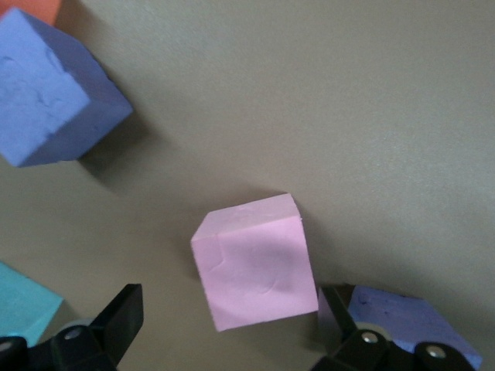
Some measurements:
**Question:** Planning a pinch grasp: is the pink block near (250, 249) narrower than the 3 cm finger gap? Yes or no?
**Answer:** no

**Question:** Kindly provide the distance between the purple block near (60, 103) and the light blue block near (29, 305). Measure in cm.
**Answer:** 16.1 cm

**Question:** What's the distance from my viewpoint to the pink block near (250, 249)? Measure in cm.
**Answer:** 16.5 cm

